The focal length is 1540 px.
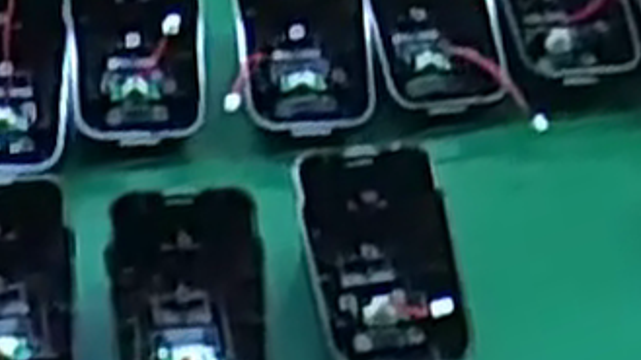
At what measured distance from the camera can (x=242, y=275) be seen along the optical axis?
448 millimetres

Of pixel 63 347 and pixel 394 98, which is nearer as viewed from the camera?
pixel 63 347

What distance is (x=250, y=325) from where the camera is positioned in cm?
44.0

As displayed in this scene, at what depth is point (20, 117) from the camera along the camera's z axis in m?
0.505

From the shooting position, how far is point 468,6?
21.74 inches

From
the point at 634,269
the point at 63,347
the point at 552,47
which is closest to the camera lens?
the point at 63,347

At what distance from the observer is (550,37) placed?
56.4 cm

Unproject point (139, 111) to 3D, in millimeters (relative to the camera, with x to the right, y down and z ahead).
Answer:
(-62, -23, 520)

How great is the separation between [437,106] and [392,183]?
0.280ft

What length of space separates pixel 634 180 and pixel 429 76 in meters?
0.079

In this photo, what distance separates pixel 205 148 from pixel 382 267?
0.272ft

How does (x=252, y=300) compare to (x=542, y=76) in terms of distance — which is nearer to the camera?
(x=252, y=300)

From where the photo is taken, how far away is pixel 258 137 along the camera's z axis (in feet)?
1.715

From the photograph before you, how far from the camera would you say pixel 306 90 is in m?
0.535

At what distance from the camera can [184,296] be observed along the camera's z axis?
0.455 metres

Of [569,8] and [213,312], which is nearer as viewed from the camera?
[213,312]

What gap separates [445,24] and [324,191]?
11.5 centimetres

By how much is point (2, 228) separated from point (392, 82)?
0.156 metres

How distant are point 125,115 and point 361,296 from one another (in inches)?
4.36

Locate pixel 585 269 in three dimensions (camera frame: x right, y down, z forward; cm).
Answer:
(8.7, 2.9, 51.7)

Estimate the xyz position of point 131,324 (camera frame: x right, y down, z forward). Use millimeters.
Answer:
(-56, 43, 452)

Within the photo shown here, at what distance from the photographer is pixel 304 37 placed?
0.546 metres

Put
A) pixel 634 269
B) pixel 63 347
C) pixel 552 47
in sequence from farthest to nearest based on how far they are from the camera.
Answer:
1. pixel 552 47
2. pixel 634 269
3. pixel 63 347
